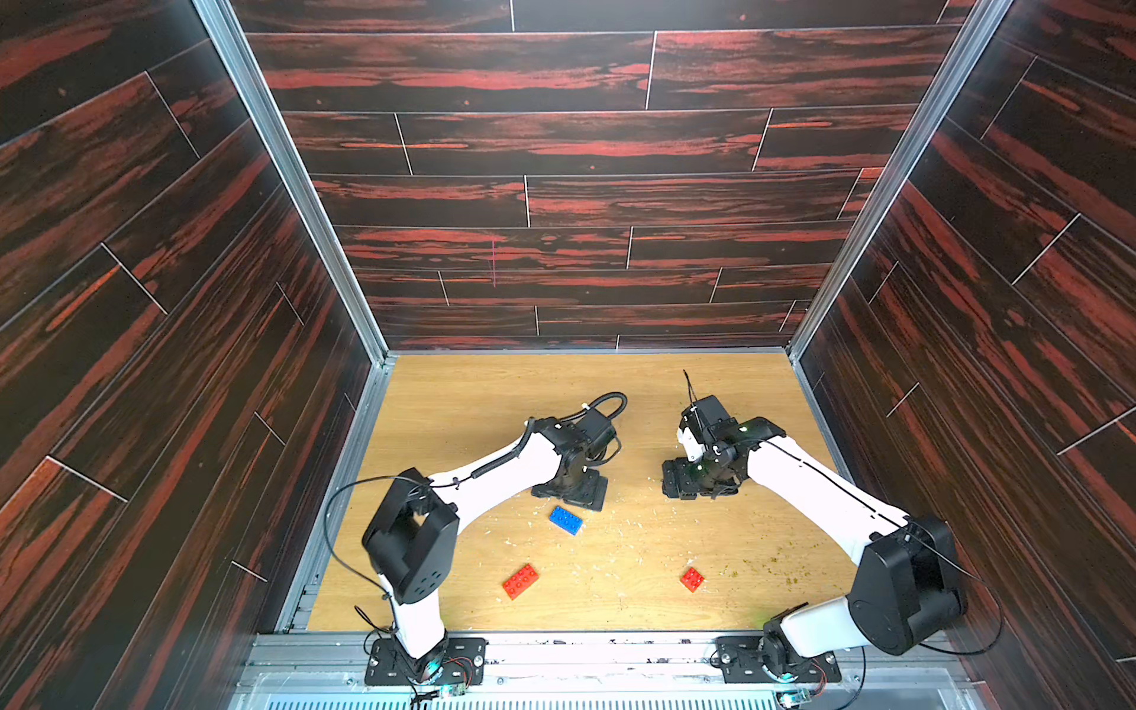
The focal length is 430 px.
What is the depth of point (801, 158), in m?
0.852
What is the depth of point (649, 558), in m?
0.868
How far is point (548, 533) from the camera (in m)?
0.903
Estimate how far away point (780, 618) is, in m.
0.663
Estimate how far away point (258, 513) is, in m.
0.782
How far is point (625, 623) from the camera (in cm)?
79.7
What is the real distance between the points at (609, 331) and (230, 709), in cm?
107.8
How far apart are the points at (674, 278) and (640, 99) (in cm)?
40.3
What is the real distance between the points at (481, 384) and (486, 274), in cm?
29.3
